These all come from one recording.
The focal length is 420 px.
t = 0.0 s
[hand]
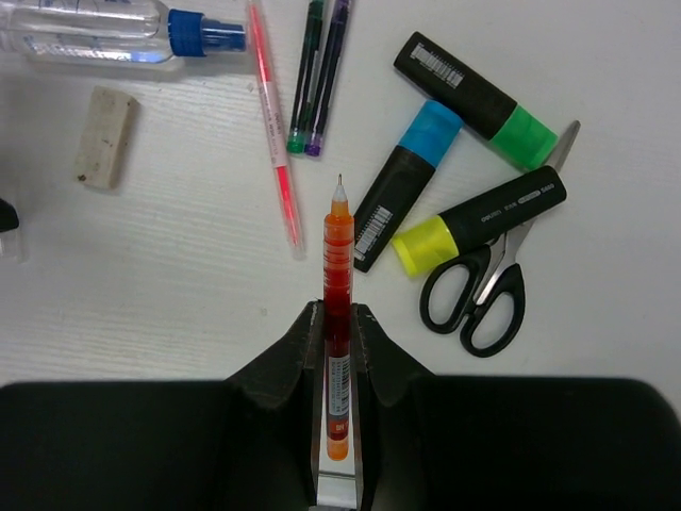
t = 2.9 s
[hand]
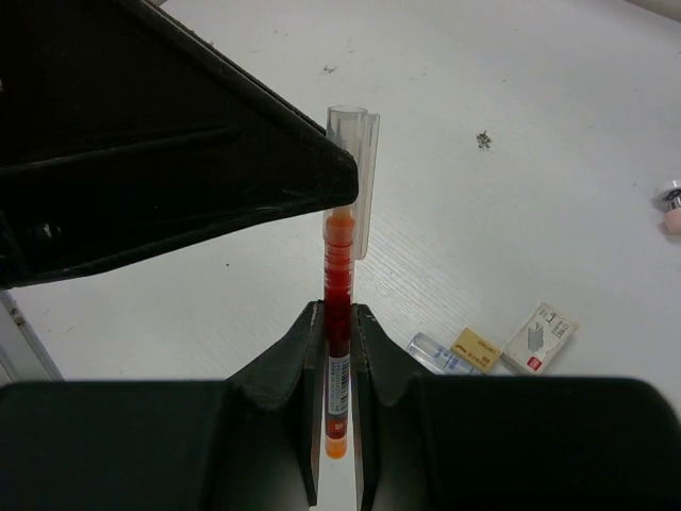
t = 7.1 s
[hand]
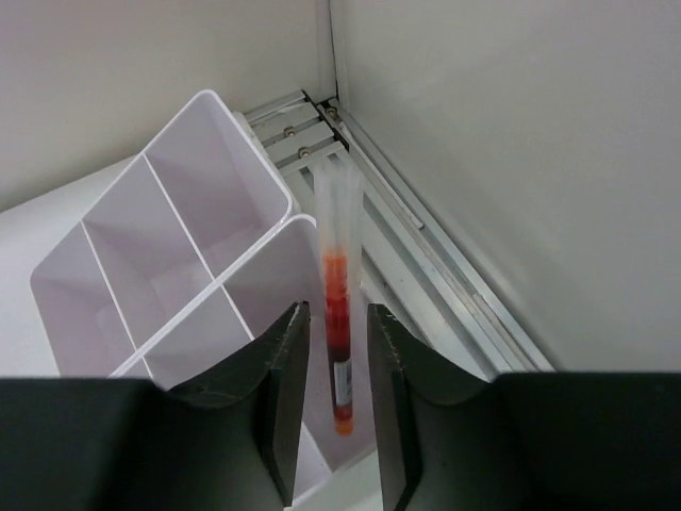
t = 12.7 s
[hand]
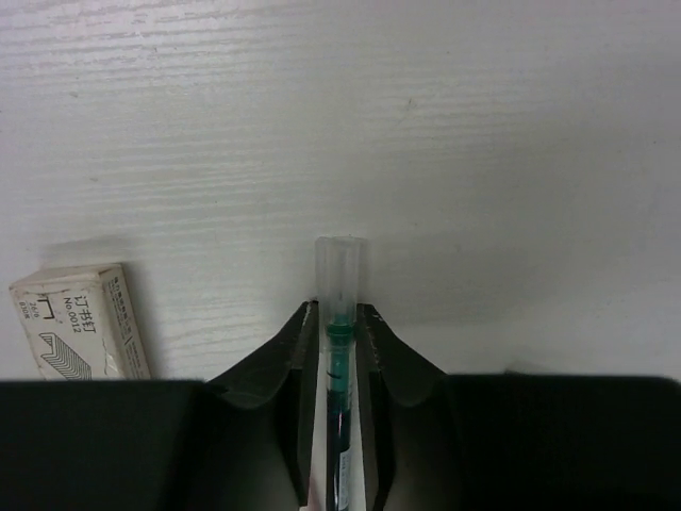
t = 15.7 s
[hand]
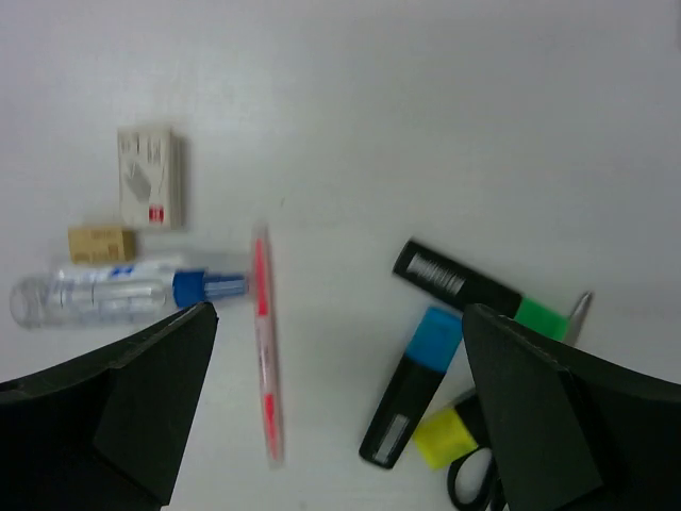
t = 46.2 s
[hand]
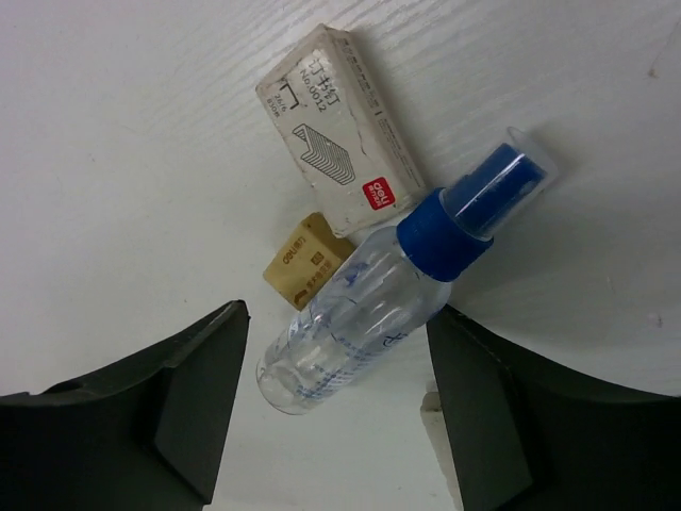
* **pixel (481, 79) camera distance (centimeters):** 11.4
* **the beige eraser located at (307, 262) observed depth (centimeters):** 15.2
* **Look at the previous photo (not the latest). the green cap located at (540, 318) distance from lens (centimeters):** 23.8
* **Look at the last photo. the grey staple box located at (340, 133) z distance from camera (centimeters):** 12.4
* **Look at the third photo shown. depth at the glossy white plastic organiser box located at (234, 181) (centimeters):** 28.1
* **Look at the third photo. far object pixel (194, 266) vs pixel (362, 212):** pixel (362, 212)
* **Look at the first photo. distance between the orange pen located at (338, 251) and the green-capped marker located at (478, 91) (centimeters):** 16.1
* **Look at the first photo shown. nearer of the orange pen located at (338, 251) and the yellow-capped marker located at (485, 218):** orange pen
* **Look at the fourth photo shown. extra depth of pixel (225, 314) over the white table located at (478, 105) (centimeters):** 2.0
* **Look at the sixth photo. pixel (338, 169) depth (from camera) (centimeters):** 12.9
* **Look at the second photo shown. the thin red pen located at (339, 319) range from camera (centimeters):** 14.2
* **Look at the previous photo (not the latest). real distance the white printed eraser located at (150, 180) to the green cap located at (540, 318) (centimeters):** 23.4
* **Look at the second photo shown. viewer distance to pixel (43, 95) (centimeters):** 8.0
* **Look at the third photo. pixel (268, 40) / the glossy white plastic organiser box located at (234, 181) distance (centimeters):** 16.5
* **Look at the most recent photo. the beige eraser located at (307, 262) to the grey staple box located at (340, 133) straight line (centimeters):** 5.0
